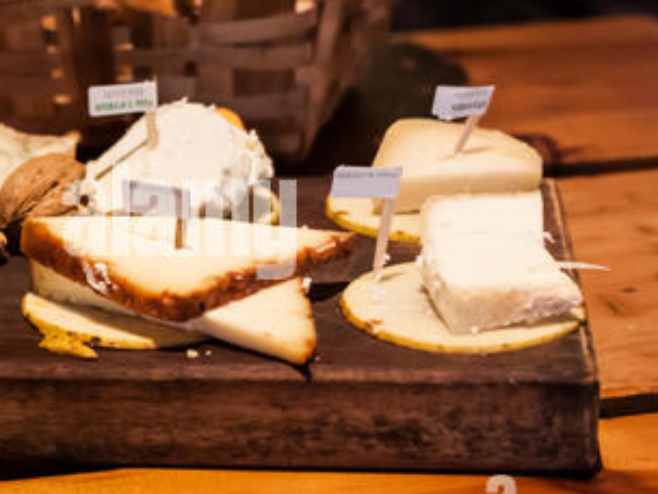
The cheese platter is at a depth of 555 millimetres.
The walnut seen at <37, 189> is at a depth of 633 millimetres.
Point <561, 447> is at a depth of 539 millimetres.
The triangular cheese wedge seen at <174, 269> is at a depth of 561 millimetres.
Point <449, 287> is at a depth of 548 millimetres.
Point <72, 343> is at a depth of 556 millimetres.
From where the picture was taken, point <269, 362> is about 540 millimetres away.
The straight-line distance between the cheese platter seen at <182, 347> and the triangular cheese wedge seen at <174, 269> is 28 millimetres.
